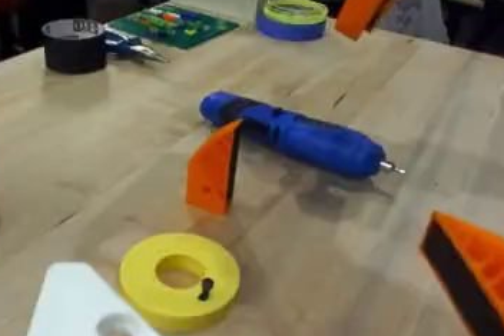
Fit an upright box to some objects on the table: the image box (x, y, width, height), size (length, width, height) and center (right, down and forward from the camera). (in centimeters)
- yellow tape roll: [119, 233, 120, 99], [8.4, 8.3, 2.3], [-5.4, 8.4, 37.7] cm

